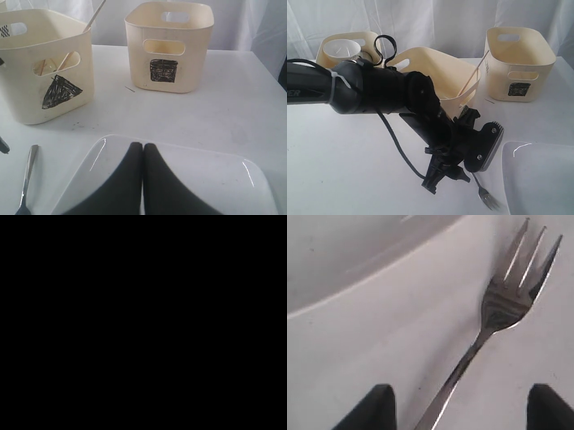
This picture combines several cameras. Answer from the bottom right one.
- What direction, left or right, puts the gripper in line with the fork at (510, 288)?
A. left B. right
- B.
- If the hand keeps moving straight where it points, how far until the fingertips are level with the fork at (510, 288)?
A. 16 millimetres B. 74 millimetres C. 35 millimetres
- B.
